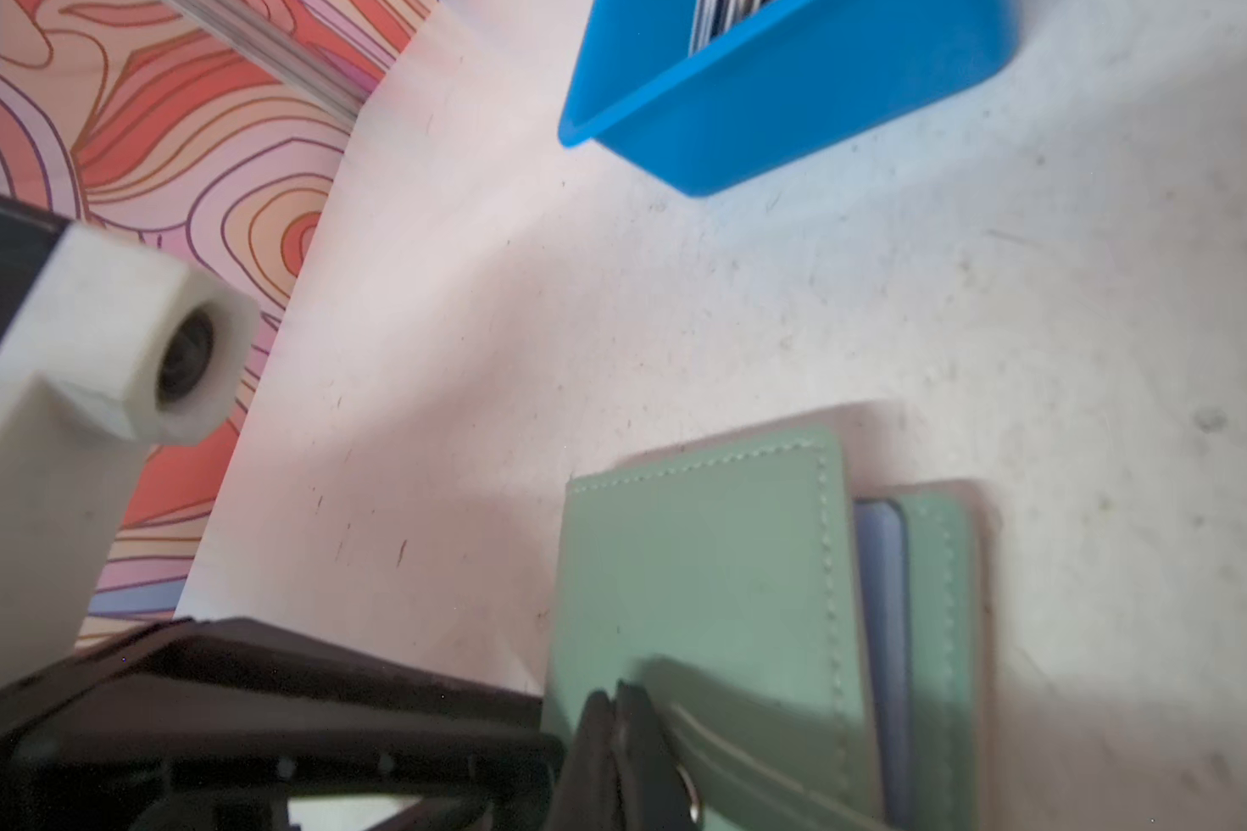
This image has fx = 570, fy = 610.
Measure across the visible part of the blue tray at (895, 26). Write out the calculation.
Real size ≈ 9.3 cm
Edge pixels: (583, 41), (1016, 41)
Size in pixels = 1016 − 583 = 433 px
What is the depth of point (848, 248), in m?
0.12
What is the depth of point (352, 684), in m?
0.12
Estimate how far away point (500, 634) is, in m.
0.16
